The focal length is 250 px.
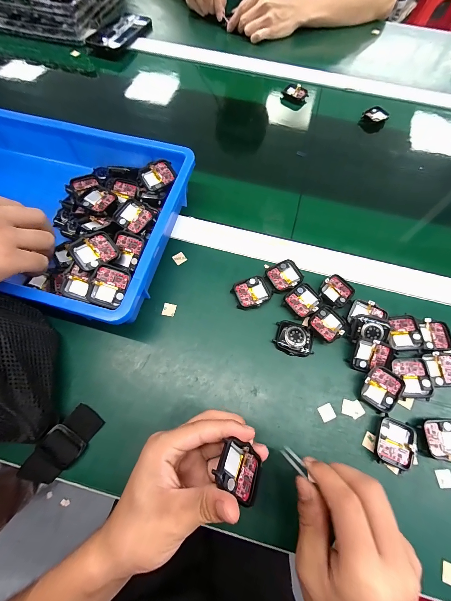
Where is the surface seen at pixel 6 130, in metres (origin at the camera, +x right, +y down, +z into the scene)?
(-0.311, -0.241, 0.360)

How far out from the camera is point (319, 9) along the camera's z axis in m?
0.574

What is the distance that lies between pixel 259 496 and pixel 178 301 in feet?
0.753

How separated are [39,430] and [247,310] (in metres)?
0.248

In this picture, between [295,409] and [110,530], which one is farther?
[295,409]

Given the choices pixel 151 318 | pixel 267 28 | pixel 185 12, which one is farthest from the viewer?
pixel 185 12

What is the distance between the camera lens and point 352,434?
273 millimetres

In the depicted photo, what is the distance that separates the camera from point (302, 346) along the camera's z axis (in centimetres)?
29.6

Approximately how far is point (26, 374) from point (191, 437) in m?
0.172

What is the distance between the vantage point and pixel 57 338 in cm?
29.0

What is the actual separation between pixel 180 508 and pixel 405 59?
884 mm

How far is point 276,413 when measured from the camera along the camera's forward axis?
27.8cm

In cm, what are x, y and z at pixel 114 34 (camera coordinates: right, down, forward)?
(-27.6, -65.9, 62.7)

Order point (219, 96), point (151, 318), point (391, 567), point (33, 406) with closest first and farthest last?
point (391, 567), point (33, 406), point (151, 318), point (219, 96)

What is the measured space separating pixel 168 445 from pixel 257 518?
5.13 inches

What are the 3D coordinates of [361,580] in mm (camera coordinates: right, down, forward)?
(84, 173, 156)

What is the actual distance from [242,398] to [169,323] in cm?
12.4

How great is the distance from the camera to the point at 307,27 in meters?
0.591

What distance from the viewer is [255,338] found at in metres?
0.307

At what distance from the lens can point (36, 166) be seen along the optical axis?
473mm

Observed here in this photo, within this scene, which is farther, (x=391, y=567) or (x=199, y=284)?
(x=199, y=284)

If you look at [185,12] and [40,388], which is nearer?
[40,388]

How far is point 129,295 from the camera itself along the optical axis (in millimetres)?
259
